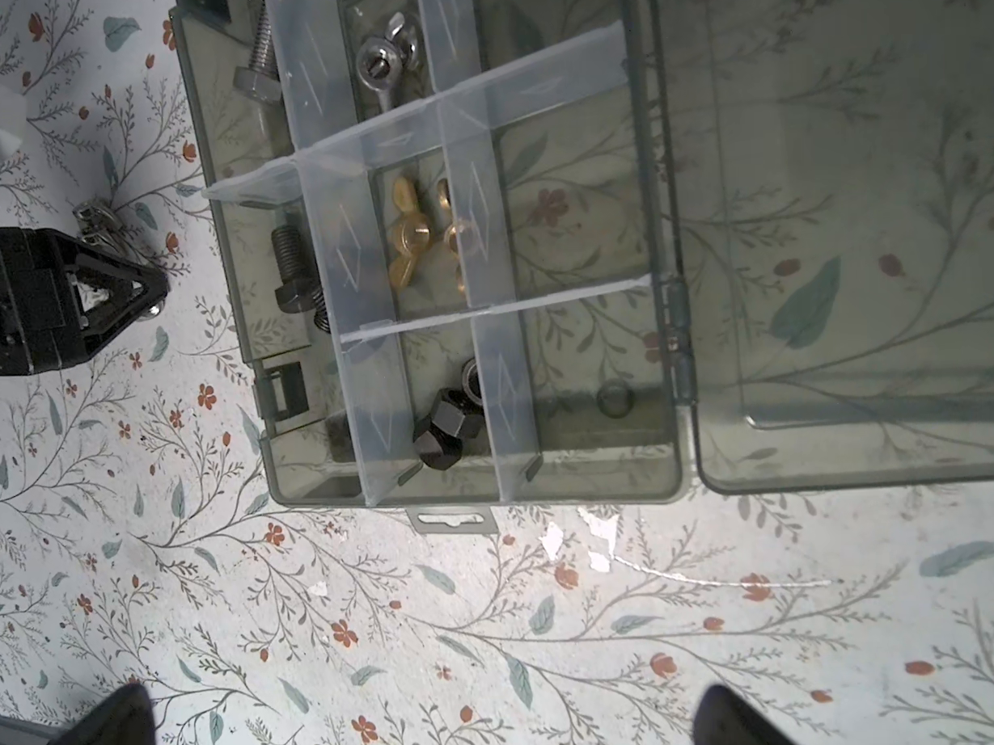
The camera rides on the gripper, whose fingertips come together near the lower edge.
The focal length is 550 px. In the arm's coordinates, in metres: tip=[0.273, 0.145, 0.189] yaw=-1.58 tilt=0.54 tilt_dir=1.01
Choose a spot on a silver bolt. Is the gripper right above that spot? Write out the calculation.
Silver bolt: pixel (260, 84)
Where the gripper would land: (597, 450)
Offset right in the image ≈ -0.164 m
Offset up in the image ≈ 0.159 m
Image right, in the arm's axes = (cos(yaw), sin(yaw)) = (cos(-1.58), sin(-1.58)) = (-0.009, -1.000)
Image up, in the arm's axes = (-sin(yaw), cos(yaw)) = (1.000, -0.009)
Move = offset right × image right + offset up × image up = -0.164 × (-0.009, -1.000) + 0.159 × (1.000, -0.009) = (0.160, 0.163) m
New position = tip + move = (0.273, 0.145) + (0.160, 0.163) = (0.433, 0.308) m
Distance to move = √(0.160² + 0.163²) = 0.228 m
Lined up (within 0.02 m)? 0.228 ≥ 0.02, so no
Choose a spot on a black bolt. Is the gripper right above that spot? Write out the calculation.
Black bolt: pixel (293, 267)
Where the gripper would land: (597, 450)
Offset right in the image ≈ -0.156 m
Offset up in the image ≈ 0.078 m
Image right, in the arm's axes = (cos(yaw), sin(yaw)) = (cos(-1.58), sin(-1.58)) = (-0.009, -1.000)
Image up, in the arm's axes = (-sin(yaw), cos(yaw)) = (1.000, -0.009)
Move = offset right × image right + offset up × image up = -0.156 × (-0.009, -1.000) + 0.078 × (1.000, -0.009) = (0.079, 0.155) m
New position = tip + move = (0.273, 0.145) + (0.079, 0.155) = (0.352, 0.300) m
Distance to move = √(0.079² + 0.155²) = 0.174 m
Lined up (within 0.02 m)? 0.174 ≥ 0.02, so no
